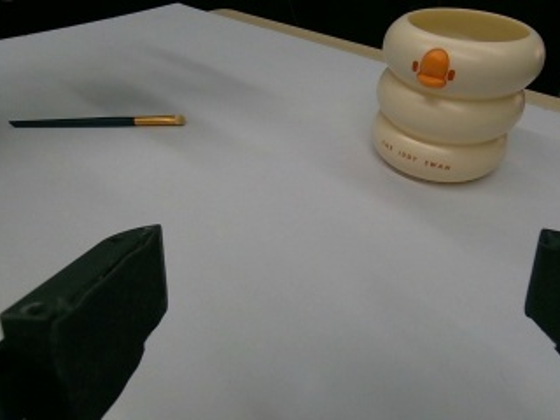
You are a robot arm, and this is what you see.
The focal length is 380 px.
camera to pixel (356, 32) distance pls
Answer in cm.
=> 143.5cm.
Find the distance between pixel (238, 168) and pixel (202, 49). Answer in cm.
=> 27.5cm.
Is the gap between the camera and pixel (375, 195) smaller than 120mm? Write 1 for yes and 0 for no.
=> 0
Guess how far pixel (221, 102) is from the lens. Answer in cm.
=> 37.8cm.
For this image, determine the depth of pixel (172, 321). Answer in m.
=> 0.195m.
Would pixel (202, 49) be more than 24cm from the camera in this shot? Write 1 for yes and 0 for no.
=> 1
